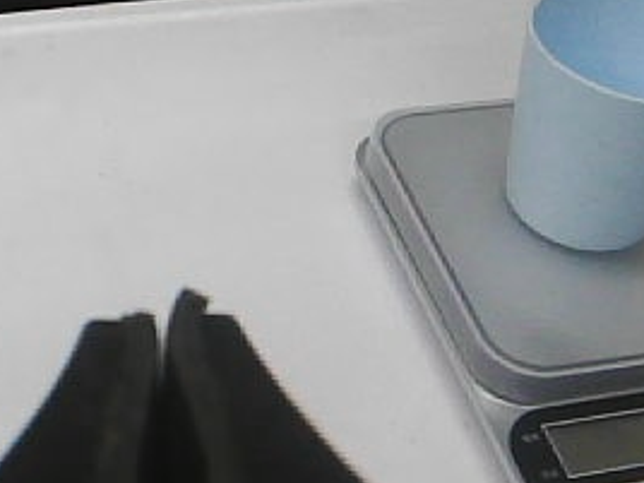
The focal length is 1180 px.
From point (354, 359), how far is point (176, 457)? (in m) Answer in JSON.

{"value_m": 0.361}

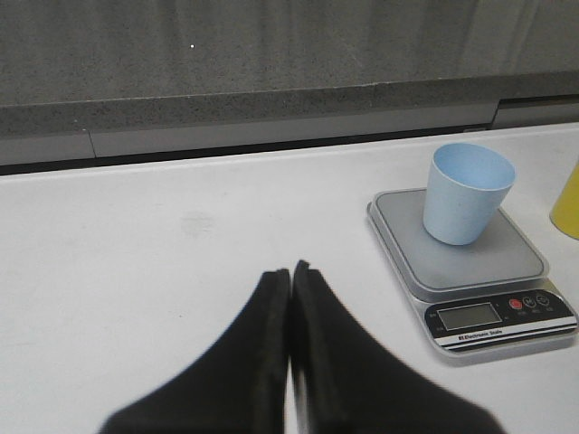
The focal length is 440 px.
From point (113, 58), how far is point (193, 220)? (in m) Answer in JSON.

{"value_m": 0.277}

